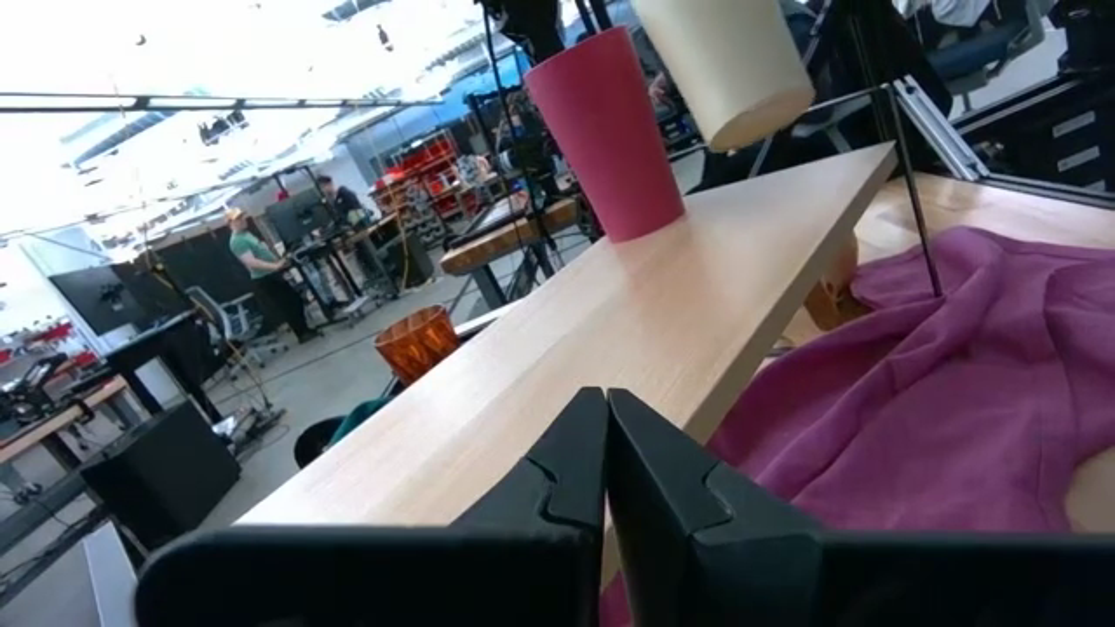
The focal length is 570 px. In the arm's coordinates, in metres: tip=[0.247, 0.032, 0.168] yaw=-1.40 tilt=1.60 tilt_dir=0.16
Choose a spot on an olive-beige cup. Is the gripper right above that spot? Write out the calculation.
Olive-beige cup: at (723, 63)
Going straight down, the gripper lands: below the image
Error right in the image ≈ 0.107 m
Error up in the image ≈ 0.228 m
Image right, in the arm's axes = (cos(yaw), sin(yaw)) = (cos(-1.40), sin(-1.40)) = (0.170, -0.985)
Image up, in the arm's axes = (-sin(yaw), cos(yaw)) = (0.985, 0.170)
Move = error right × image right + error up × image up = 0.107 × (0.170, -0.985) + 0.228 × (0.985, 0.170) = (0.243, -0.067) m
New position = tip + move = (0.247, 0.032) + (0.243, -0.067) = (0.490, -0.035) m
Length of the move = √(0.243² + (-0.067)²) = 0.252 m
Lined up (within 0.02 m)? 0.252 ≥ 0.02, so no
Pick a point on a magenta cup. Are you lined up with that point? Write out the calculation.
Magenta cup: at (608, 129)
Going straight down, the gripper lands: below the image
Error right in the image ≈ 0.043 m
Error up in the image ≈ 0.297 m
Image right, in the arm's axes = (cos(yaw), sin(yaw)) = (cos(-1.40), sin(-1.40)) = (0.170, -0.985)
Image up, in the arm's axes = (-sin(yaw), cos(yaw)) = (0.985, 0.170)
Move = error right × image right + error up × image up = 0.043 × (0.170, -0.985) + 0.297 × (0.985, 0.170) = (0.300, 0.008) m
New position = tip + move = (0.247, 0.032) + (0.300, 0.008) = (0.547, 0.040) m
Length of the move = √(0.300² + 0.008²) = 0.300 m
Lined up (within 0.02 m)? 0.300 ≥ 0.02, so no
